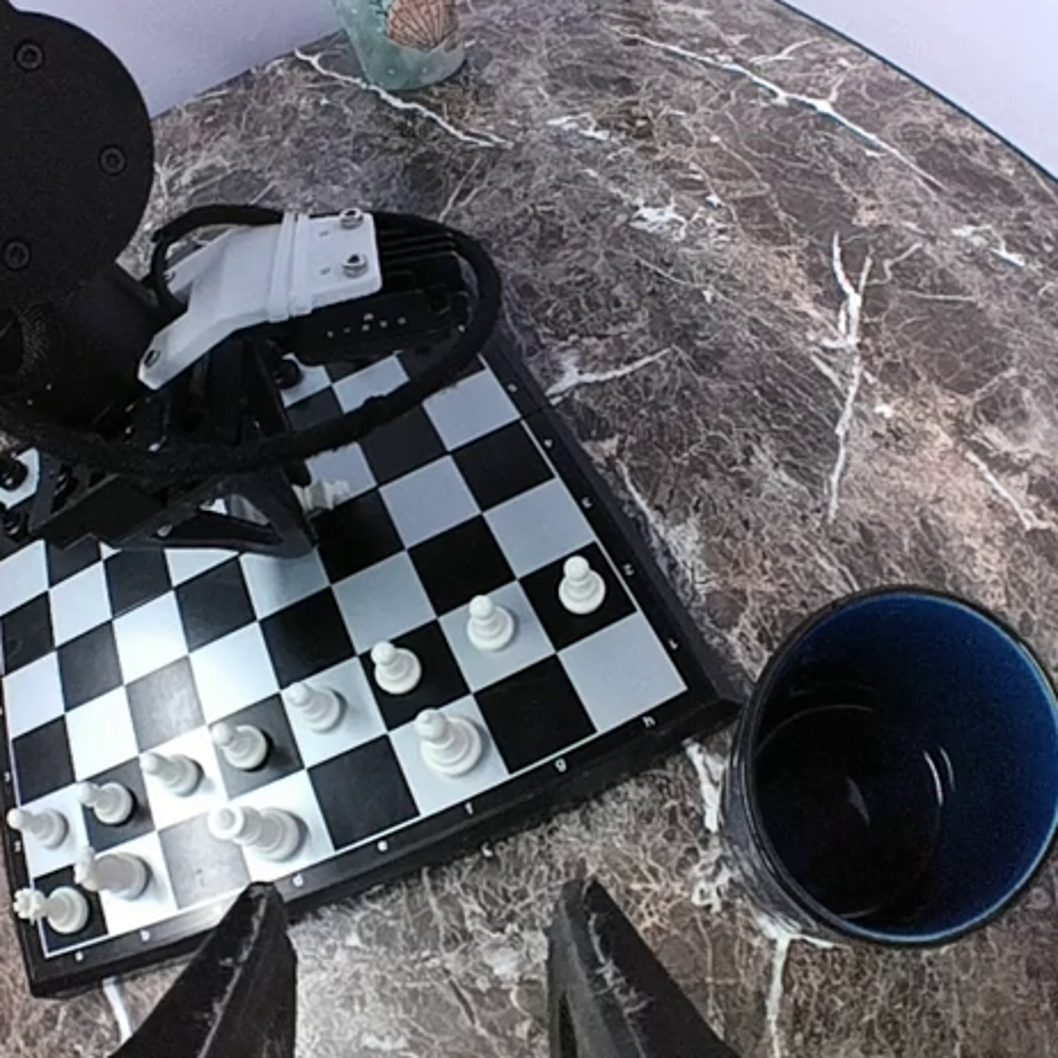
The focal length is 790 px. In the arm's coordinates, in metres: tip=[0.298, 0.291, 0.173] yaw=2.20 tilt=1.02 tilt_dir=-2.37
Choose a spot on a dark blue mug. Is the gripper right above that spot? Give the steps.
Dark blue mug: pixel (910, 759)
Going straight down, the gripper lands at: (537, 938)
Error right in the image ~ 0.129 m
Error up in the image ~ 0.041 m
Image right, in the arm's axes = (cos(yaw), sin(yaw)) = (cos(2.20), sin(2.20)) = (-0.589, 0.808)
Image up, in the arm's axes = (-sin(yaw), cos(yaw)) = (-0.808, -0.589)
Move = error right * image right + error up * image up = 0.129 * (-0.589, 0.808) + 0.041 * (-0.808, -0.589) = (-0.109, 0.080) m
New position = tip + move = (0.298, 0.291) + (-0.109, 0.080) = (0.189, 0.371) m
Length of the move = sqrt((-0.109)**2 + 0.080**2) = 0.135 m
Lined up (within 0.02 m)? 0.135 >= 0.02, so no
